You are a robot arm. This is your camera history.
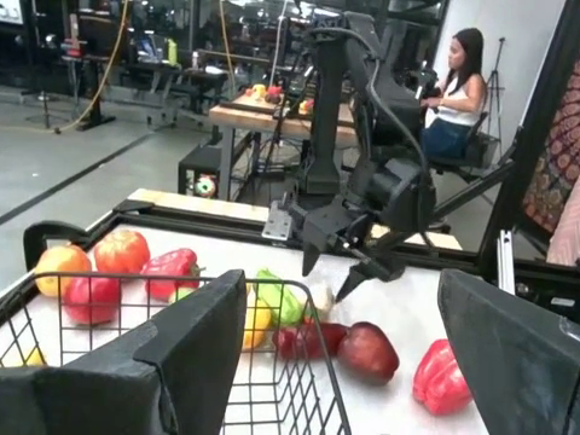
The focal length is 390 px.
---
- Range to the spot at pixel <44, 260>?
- 0.52 meters
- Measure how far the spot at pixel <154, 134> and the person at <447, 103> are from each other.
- 2.98 meters
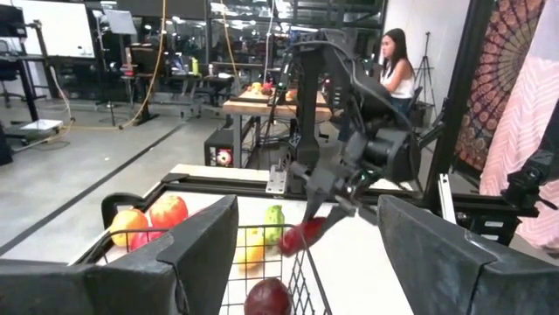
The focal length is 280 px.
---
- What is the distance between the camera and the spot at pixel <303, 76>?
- 0.64 meters
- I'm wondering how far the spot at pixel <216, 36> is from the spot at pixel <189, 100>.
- 1.16 meters
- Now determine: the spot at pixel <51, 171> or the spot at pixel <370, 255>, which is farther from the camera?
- the spot at pixel <51, 171>
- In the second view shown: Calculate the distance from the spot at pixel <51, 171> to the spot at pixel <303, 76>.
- 2.92 meters
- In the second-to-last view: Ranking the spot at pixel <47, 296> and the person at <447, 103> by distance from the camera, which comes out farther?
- the person at <447, 103>
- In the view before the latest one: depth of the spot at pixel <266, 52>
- 4.05 meters
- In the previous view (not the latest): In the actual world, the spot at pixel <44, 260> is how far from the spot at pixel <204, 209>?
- 0.37 meters
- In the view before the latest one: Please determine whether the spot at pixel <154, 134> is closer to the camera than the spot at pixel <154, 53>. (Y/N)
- N
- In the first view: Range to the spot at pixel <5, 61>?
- 3.94 meters
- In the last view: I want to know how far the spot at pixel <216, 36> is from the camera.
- 4.05 meters
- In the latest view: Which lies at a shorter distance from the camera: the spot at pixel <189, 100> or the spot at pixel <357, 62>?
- the spot at pixel <357, 62>
